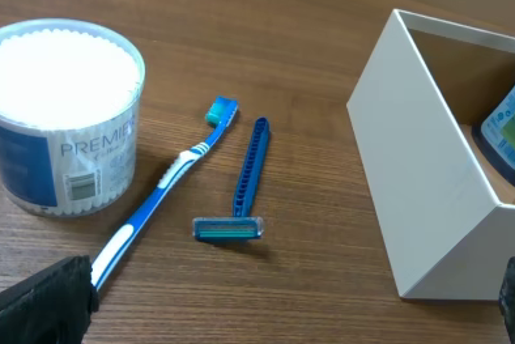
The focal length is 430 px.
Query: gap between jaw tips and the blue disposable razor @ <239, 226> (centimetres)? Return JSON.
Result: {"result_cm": 16.4}
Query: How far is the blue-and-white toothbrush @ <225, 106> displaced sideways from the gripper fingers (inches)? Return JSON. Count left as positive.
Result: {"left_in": 2.3}
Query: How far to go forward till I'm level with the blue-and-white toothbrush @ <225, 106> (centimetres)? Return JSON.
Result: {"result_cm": 23.6}
